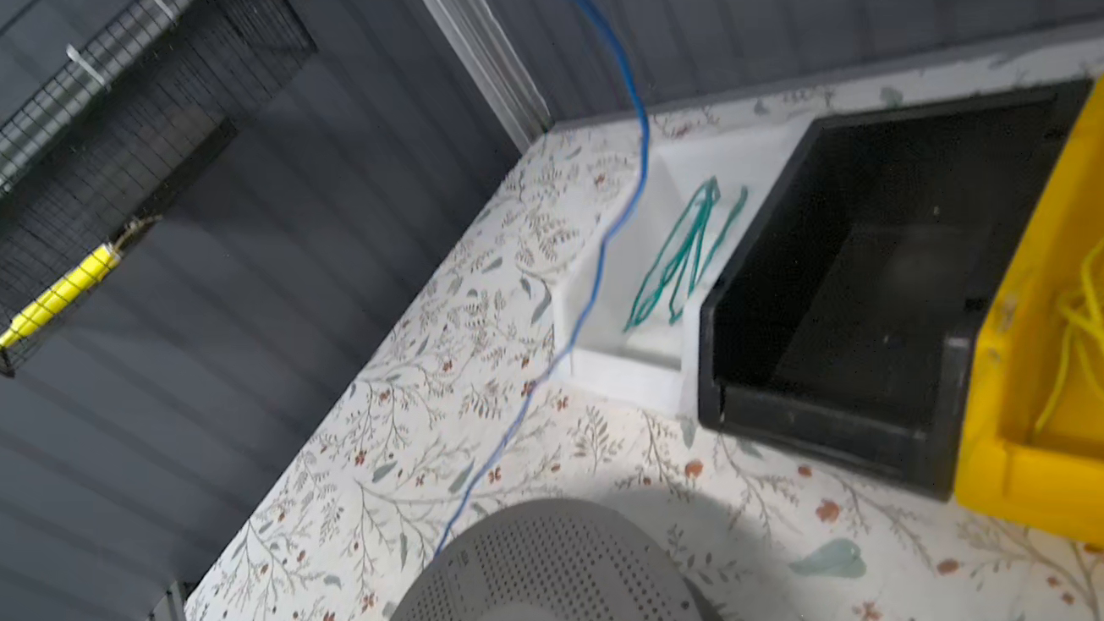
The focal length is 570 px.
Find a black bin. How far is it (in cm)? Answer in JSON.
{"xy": [814, 420], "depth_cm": 27.6}
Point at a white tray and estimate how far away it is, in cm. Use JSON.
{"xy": [622, 364], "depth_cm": 37.3}
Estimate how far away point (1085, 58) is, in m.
0.345
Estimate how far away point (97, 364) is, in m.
0.597
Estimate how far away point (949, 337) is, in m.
0.223
